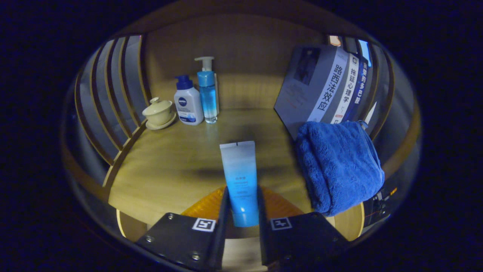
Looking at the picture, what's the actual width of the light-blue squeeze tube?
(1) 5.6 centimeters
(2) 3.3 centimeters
2

